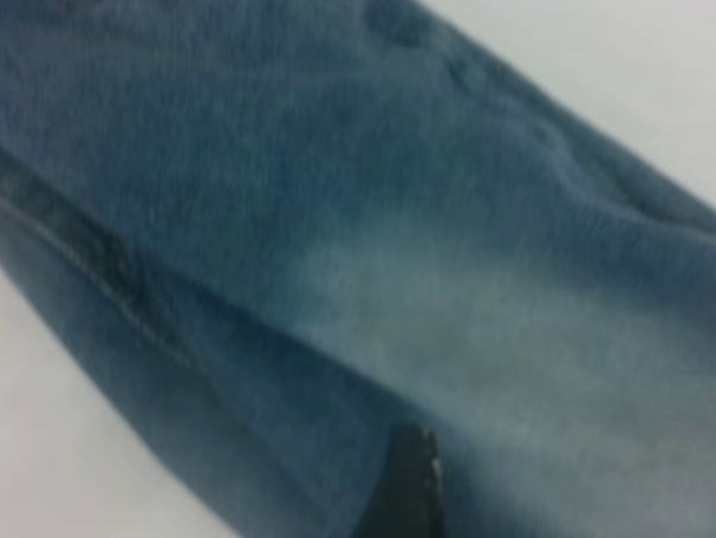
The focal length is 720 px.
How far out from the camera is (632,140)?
0.31 meters

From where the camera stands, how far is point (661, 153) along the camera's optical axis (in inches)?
12.02

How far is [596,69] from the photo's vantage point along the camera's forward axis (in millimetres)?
319

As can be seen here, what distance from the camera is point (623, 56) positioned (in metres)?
0.32

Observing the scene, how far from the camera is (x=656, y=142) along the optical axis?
30.7 centimetres

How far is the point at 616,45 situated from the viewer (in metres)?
0.32

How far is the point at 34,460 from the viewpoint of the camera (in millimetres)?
279

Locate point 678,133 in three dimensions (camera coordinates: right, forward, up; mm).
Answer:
(135, 307, 57)

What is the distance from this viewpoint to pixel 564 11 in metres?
0.33

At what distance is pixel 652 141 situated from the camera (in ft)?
1.01
